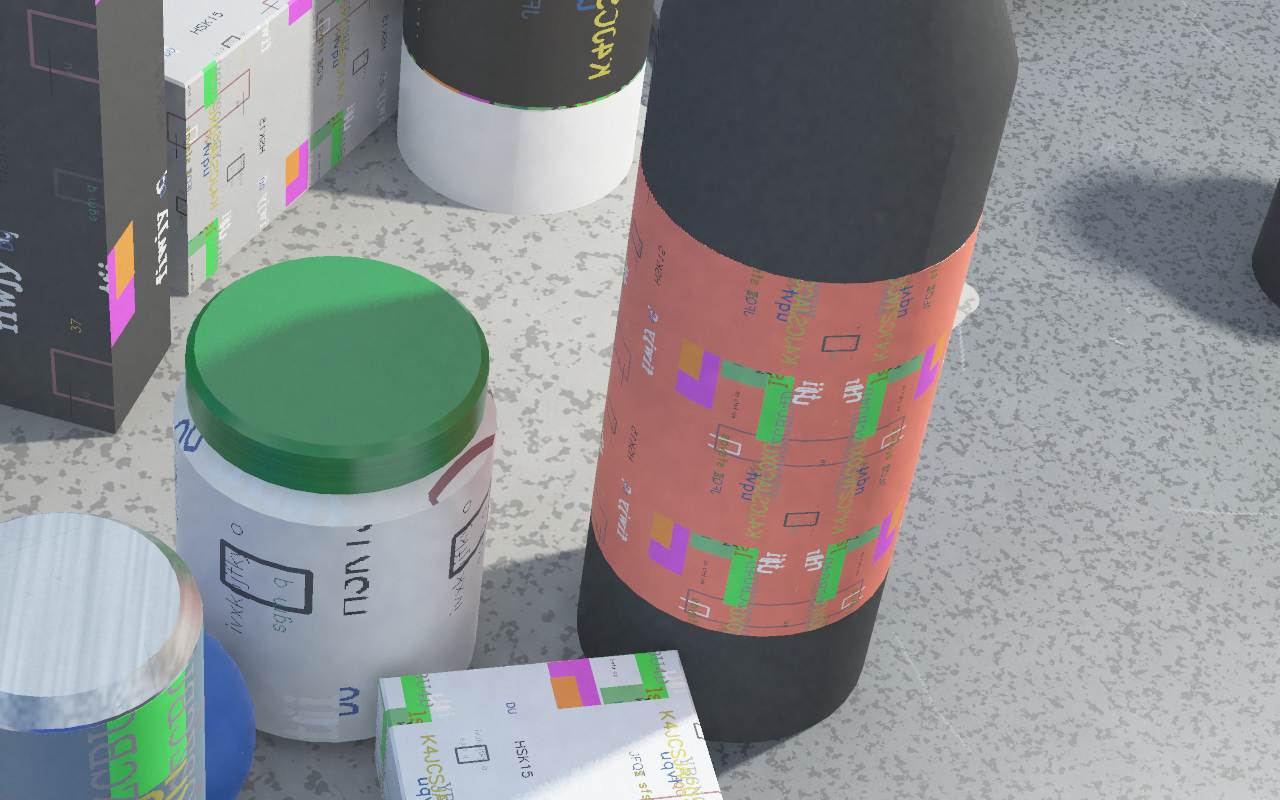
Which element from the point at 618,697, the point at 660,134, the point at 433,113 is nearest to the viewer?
the point at 660,134

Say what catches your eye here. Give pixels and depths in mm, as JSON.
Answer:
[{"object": "jar", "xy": [334, 484], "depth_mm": 533}]

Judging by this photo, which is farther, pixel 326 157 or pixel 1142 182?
pixel 1142 182

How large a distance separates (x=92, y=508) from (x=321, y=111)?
0.516ft

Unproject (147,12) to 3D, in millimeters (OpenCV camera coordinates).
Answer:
(-122, -96, 606)

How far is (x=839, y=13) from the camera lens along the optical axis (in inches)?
18.73

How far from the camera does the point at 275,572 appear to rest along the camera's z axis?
1.801 feet

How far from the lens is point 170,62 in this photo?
0.67 metres

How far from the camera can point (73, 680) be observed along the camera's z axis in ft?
1.41

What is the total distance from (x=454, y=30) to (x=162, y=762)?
323mm

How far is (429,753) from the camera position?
557mm

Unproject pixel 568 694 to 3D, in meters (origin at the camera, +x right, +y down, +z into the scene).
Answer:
(-0.017, 0.069, 0.574)

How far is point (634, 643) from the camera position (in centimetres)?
59.8

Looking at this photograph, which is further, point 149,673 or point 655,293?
point 655,293

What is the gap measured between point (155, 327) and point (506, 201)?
0.13 m

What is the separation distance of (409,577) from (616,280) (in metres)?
0.20

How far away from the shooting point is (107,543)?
0.45 metres

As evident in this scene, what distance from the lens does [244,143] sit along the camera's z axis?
0.70m
